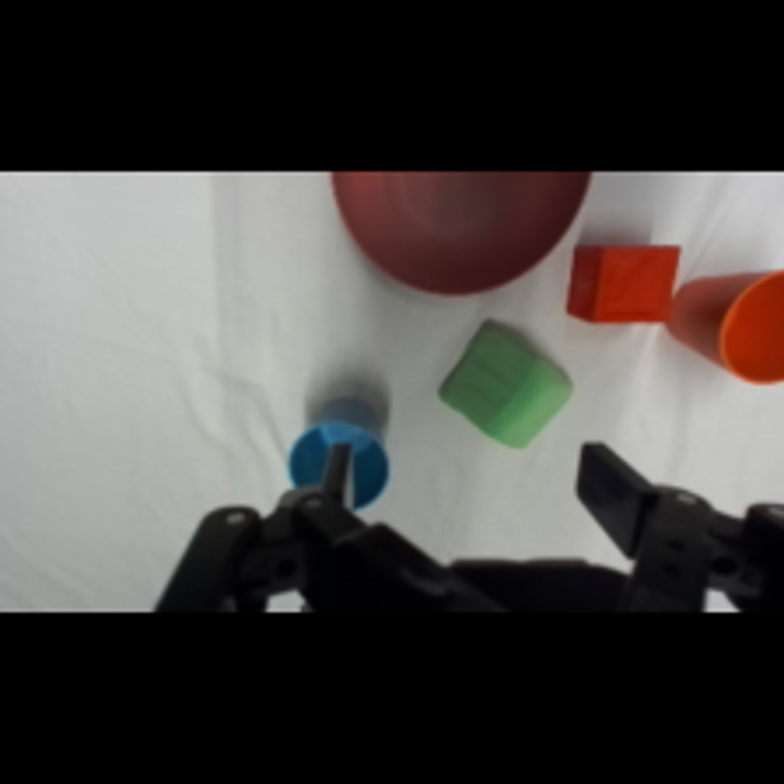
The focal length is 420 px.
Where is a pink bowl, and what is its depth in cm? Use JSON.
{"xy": [460, 225], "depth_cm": 35.2}
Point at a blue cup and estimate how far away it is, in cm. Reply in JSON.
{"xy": [372, 467], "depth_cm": 37.2}
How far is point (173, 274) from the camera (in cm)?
37.2
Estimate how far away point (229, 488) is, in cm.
44.1
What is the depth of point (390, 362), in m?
0.396
